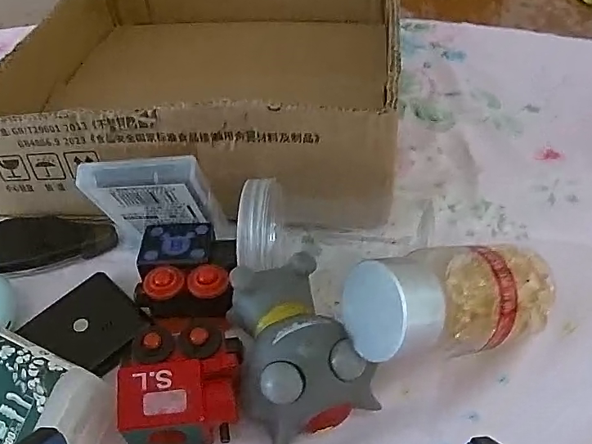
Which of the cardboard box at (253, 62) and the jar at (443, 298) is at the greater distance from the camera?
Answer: cardboard box
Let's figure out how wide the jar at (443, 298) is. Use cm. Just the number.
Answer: 4
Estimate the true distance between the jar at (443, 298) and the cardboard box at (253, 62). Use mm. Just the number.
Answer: 286
